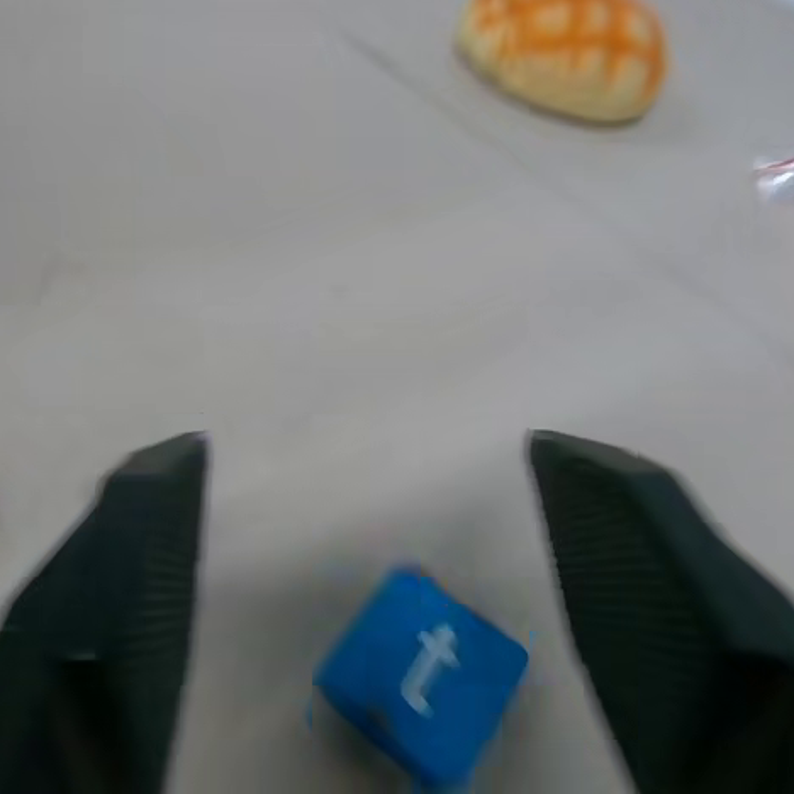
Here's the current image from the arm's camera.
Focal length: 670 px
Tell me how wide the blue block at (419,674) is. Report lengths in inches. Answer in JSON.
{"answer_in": 1.1}
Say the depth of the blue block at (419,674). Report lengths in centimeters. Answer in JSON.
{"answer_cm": 11.2}
